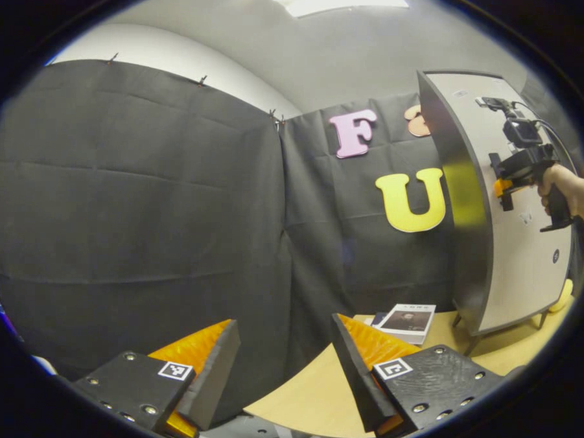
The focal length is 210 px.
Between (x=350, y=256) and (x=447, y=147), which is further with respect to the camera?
(x=350, y=256)

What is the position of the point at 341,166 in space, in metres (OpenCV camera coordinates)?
(0.290, -0.350, 1.154)

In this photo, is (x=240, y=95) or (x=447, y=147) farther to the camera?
(x=240, y=95)

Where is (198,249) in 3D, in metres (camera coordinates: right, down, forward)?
(-0.349, 0.129, 0.714)

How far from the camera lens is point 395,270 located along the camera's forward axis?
97.0cm

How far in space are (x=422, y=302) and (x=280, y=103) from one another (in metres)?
2.769

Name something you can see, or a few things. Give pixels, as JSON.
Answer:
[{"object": "pale wooden table", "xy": [316, 391]}]

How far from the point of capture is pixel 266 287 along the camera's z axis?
3.210 feet

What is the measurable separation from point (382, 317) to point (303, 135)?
1271 millimetres

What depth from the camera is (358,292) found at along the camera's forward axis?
1.067m

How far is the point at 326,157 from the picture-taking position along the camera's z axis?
46.97 inches

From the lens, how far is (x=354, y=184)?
1110mm

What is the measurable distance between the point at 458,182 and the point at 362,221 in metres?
0.620

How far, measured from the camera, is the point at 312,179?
1.209 meters

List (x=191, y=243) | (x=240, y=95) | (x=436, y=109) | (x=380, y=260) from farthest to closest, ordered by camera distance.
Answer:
(x=240, y=95) → (x=380, y=260) → (x=191, y=243) → (x=436, y=109)

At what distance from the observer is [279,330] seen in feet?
3.282

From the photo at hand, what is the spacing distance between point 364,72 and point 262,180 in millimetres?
2269

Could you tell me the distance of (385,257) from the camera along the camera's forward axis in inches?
39.38
